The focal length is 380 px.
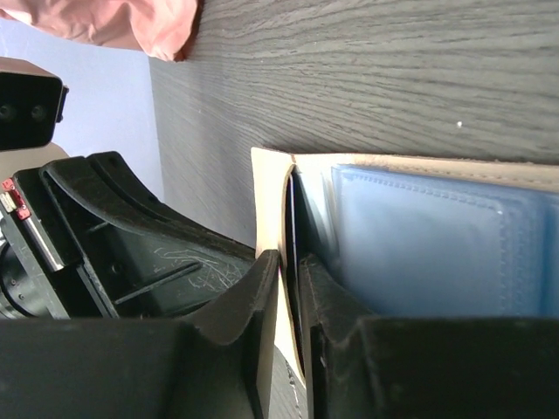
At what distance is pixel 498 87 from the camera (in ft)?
0.23

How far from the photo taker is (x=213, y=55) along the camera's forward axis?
0.24 metres

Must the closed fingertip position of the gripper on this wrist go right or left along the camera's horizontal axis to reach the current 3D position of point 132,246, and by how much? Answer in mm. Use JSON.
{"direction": "left", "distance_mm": 78}

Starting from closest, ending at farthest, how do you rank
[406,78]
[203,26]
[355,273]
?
[406,78], [355,273], [203,26]

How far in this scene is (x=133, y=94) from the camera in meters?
0.58

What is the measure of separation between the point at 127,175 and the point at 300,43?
0.13 meters

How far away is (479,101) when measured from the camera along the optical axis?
7.4 centimetres

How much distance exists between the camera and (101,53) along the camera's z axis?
543 millimetres

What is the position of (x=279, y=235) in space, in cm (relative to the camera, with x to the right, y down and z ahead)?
(0.0, 1.2, 16.9)

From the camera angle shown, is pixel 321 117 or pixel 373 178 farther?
pixel 321 117

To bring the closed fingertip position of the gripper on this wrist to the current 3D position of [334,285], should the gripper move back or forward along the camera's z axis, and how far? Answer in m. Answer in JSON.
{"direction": "back", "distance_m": 0.046}

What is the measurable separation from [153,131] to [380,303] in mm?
574

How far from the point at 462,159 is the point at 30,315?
0.23 m

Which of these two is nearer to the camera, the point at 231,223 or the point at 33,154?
the point at 33,154

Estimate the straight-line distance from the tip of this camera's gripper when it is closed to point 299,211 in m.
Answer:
0.02

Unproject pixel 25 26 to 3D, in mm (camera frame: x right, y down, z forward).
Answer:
(-327, -236, 499)

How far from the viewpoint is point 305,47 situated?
0.437 ft

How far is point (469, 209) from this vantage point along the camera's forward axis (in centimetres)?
7.7

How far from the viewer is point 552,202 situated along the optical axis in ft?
0.20

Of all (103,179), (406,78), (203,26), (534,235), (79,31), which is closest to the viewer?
(534,235)

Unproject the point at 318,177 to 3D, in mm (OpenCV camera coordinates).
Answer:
(14, -11, 133)

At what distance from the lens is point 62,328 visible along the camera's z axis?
35mm

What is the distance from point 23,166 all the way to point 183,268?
0.10m

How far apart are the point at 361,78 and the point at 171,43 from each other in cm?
22.6

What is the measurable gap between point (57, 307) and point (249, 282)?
13.4 centimetres

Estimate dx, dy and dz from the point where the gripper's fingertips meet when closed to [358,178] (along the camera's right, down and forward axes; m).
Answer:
(0.021, -0.029, -0.038)

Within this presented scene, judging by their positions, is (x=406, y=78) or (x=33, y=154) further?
(x=33, y=154)
